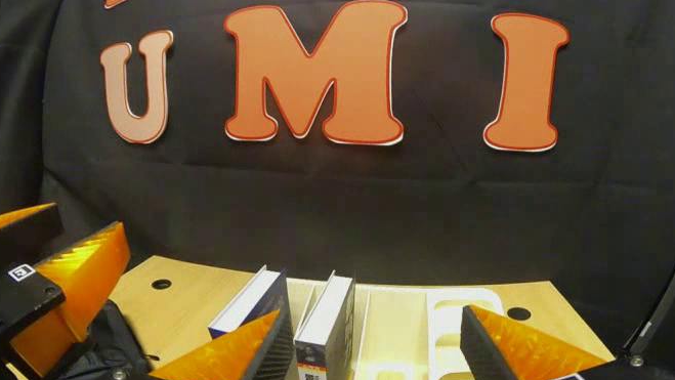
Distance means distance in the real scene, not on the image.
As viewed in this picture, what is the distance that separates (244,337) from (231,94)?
63.4 centimetres

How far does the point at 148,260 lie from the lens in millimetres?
889

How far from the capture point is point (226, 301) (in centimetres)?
69.0

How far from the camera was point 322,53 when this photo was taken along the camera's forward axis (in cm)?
58.4

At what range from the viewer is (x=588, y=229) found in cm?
63.2

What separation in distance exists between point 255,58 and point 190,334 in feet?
2.097

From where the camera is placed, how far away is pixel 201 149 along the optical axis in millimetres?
723

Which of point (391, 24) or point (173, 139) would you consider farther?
point (173, 139)

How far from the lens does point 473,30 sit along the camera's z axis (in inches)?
20.39

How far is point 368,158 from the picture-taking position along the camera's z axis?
25.82 inches

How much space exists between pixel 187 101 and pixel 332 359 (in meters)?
0.656

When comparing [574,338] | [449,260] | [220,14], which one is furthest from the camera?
[449,260]

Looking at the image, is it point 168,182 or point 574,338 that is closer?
point 574,338

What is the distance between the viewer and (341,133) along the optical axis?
2.105 feet

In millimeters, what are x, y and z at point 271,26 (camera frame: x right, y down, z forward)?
(-138, -369, 581)

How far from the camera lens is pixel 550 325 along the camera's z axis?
553mm

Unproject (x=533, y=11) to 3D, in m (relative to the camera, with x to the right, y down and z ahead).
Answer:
(0.376, -0.397, 0.477)

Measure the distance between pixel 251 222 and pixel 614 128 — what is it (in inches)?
34.73

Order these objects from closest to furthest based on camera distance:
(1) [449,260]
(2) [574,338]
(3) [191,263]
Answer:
(2) [574,338], (1) [449,260], (3) [191,263]

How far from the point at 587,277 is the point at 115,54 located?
57.02 inches

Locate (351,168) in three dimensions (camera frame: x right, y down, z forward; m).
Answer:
(0.029, -0.049, 0.671)

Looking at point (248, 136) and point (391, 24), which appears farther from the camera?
point (248, 136)

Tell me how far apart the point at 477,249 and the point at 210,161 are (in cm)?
65.9
